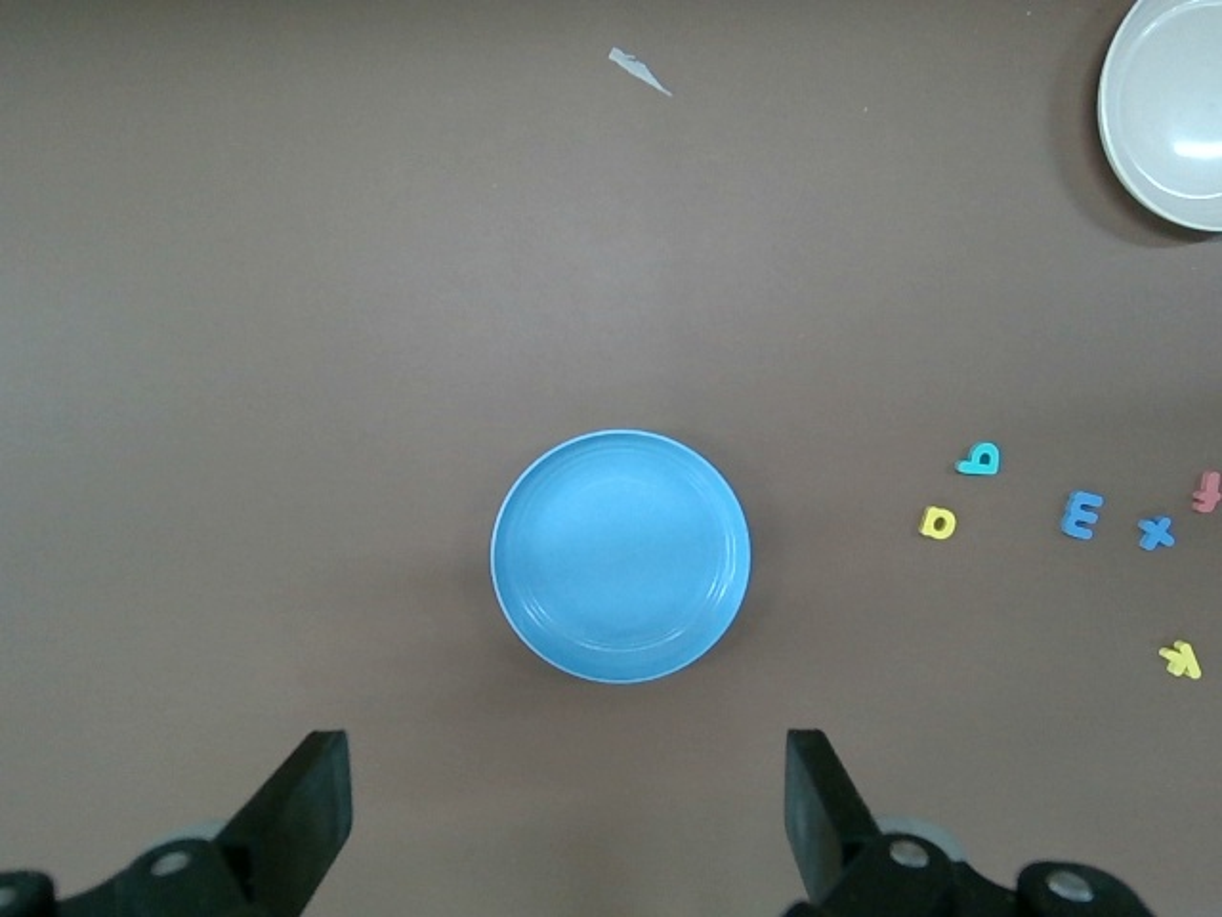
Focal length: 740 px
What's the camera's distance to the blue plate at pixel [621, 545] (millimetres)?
around 580 mm

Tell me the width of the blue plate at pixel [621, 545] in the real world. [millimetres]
around 196 mm

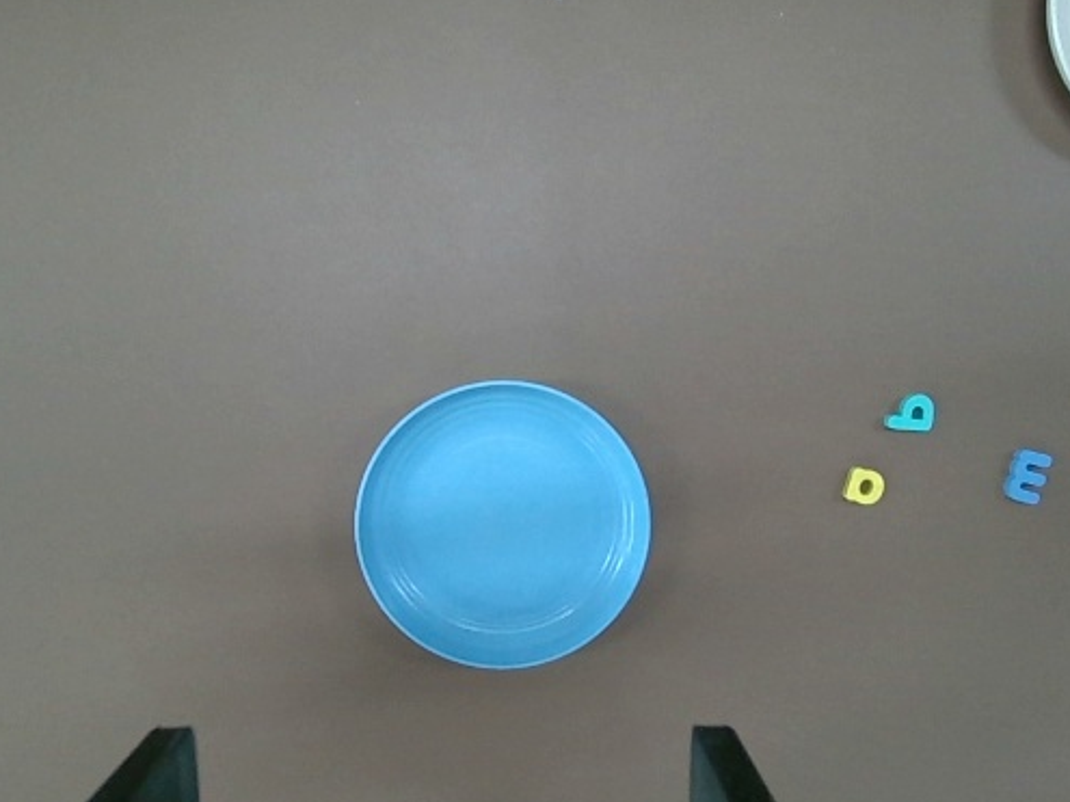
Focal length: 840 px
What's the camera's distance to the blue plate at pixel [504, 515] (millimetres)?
around 577 mm

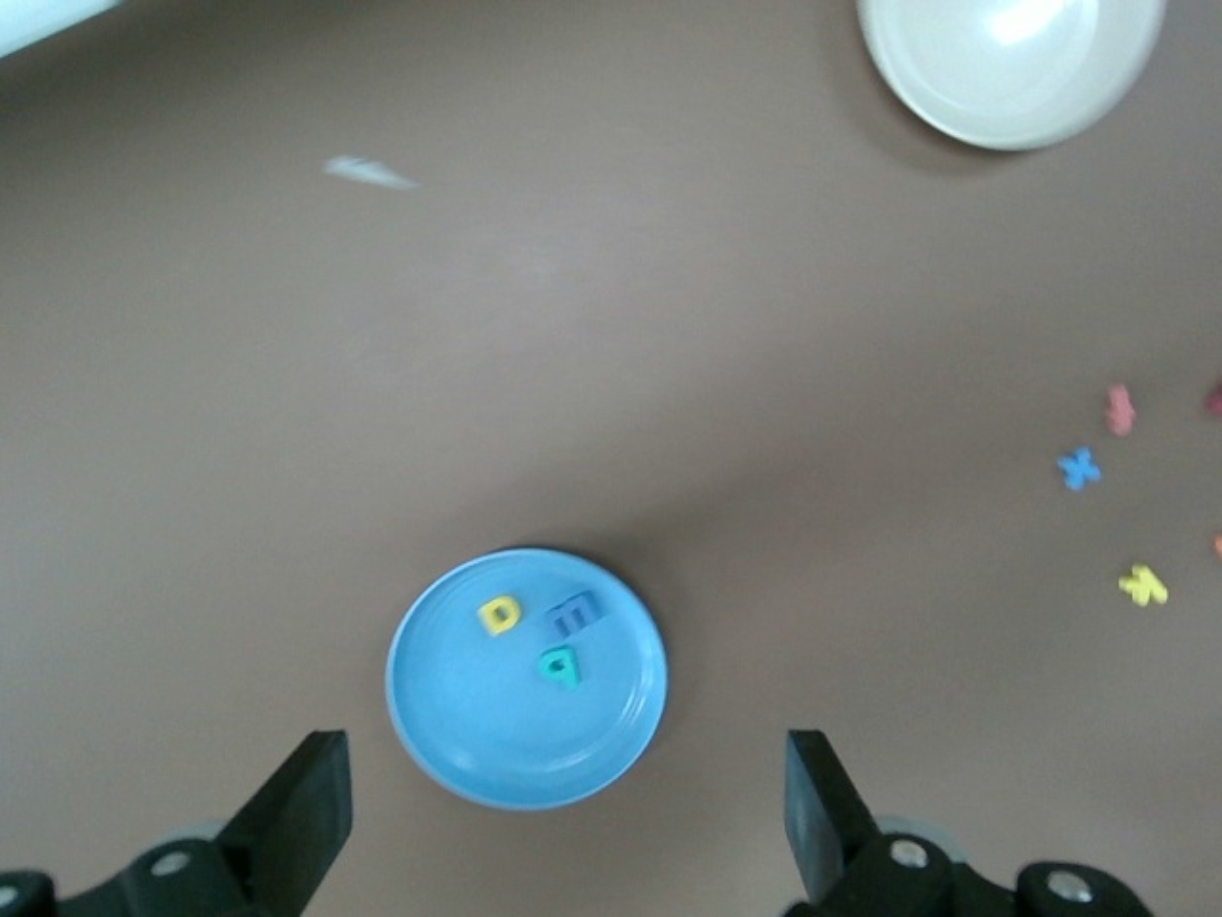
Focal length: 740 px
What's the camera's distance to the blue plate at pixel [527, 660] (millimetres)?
around 542 mm

